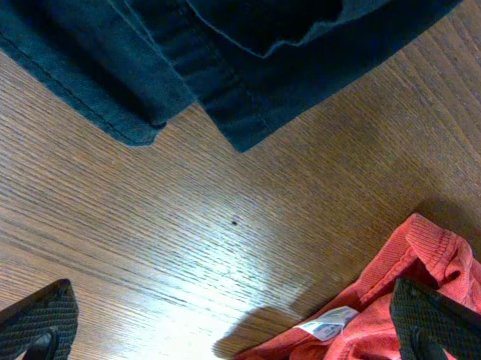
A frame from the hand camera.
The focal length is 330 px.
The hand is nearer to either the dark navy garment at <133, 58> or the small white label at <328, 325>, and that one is the dark navy garment.
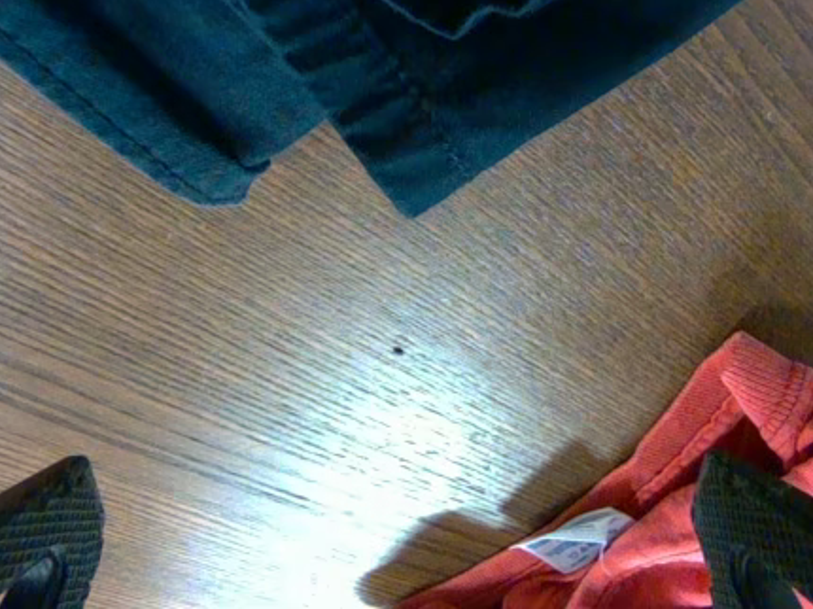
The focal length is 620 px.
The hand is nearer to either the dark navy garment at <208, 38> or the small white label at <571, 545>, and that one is the dark navy garment.
